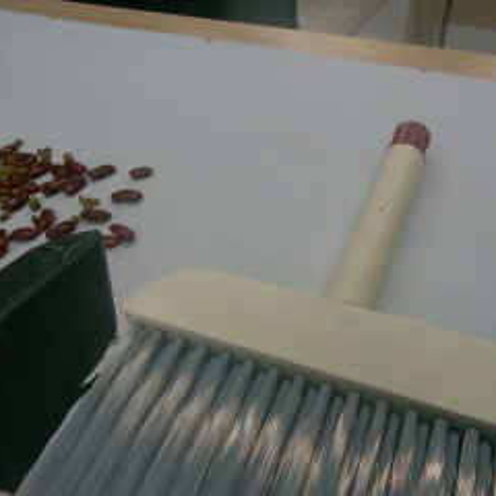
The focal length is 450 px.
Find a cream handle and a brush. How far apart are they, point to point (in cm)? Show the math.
Cream handle: pixel (358, 277), depth ≈ 18.7 cm
Brush: pixel (273, 389), depth ≈ 15.8 cm
Offset in the image plane ≈ 5.0 cm
Depth offset = 18.7 - 15.8 = 2.9 cm
Distance = √(offset in the image plane² + depth offset²) = √(5.0² + 2.9²) = 5.8 cm
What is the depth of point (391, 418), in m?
0.148
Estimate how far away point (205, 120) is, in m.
0.314
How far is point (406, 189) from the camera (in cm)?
22.5
